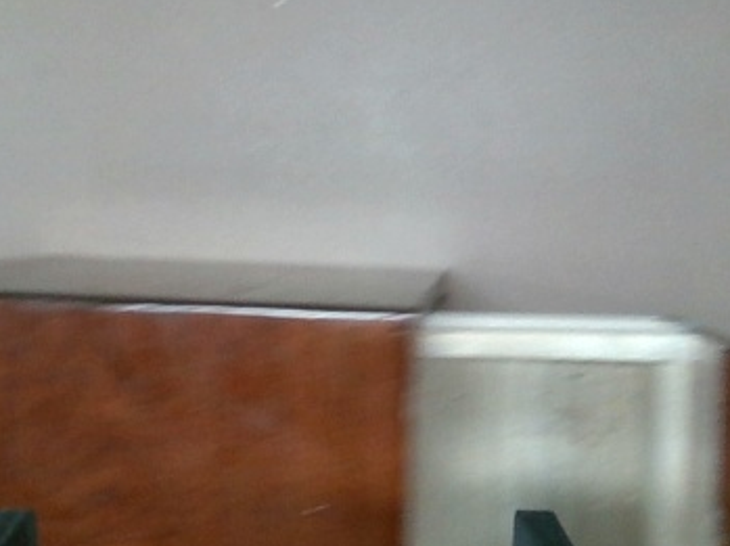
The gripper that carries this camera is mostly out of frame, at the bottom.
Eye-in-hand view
To be in line with the box at x=86, y=480, the fingertips should slide 7.6 centimetres left.
The remaining forward travel before the fingers are even with the box at x=86, y=480 is 12.7 centimetres.
